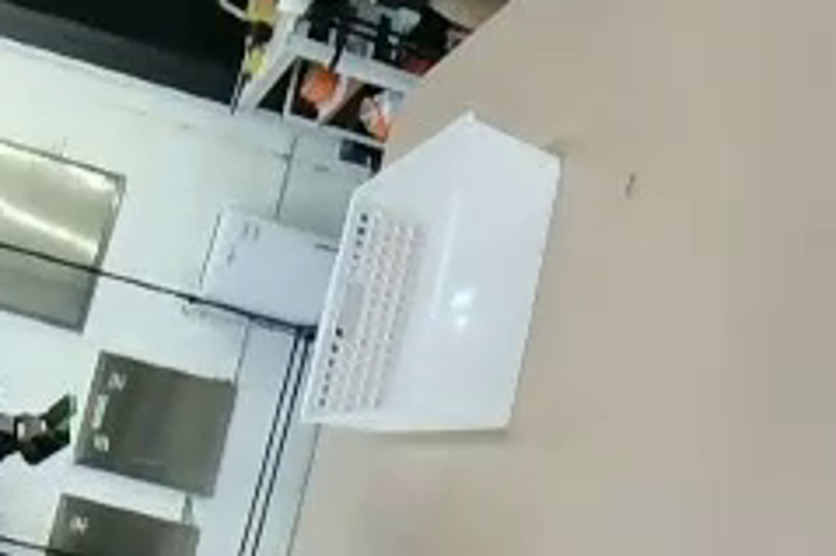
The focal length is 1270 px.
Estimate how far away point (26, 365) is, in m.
4.156
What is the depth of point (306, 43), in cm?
326.4
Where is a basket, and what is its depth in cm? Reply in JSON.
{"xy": [386, 309], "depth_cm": 99.6}
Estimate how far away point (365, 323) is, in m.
1.023
